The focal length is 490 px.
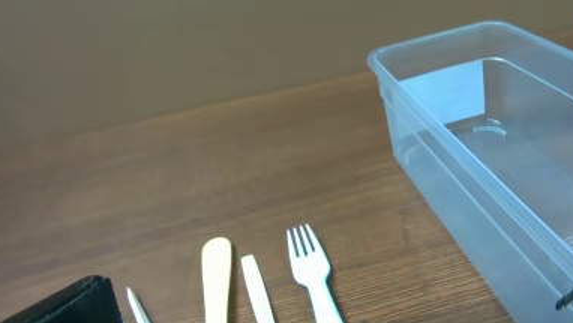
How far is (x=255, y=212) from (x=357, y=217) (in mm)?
91

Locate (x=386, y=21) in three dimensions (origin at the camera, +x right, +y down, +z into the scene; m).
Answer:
(0.124, -0.174, 0.586)

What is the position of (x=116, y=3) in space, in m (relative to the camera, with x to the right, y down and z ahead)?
(-0.188, -0.177, 0.561)

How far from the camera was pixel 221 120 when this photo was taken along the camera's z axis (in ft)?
1.944

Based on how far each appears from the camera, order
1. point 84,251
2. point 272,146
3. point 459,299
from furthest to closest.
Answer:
1. point 272,146
2. point 84,251
3. point 459,299

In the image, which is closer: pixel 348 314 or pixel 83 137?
pixel 348 314

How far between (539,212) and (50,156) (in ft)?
1.769

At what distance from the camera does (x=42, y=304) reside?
0.086 m

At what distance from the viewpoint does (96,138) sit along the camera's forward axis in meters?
0.628

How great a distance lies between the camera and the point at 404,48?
1.329ft

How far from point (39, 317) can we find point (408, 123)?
300 mm

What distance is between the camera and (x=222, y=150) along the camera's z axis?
0.531m

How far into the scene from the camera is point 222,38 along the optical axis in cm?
58.8

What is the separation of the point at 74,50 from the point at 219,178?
0.252 m

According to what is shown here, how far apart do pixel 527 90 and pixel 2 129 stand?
0.606 m

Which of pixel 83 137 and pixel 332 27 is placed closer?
pixel 332 27

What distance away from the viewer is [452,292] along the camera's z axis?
30.6cm

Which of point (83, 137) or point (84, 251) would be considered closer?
point (84, 251)

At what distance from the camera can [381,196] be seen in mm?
403

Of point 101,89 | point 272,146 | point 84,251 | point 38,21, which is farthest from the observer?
point 101,89

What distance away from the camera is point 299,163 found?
47.6 centimetres

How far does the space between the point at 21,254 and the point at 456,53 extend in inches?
16.48

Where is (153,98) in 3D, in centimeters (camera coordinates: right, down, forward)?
(-16.2, -8.0, 62.9)
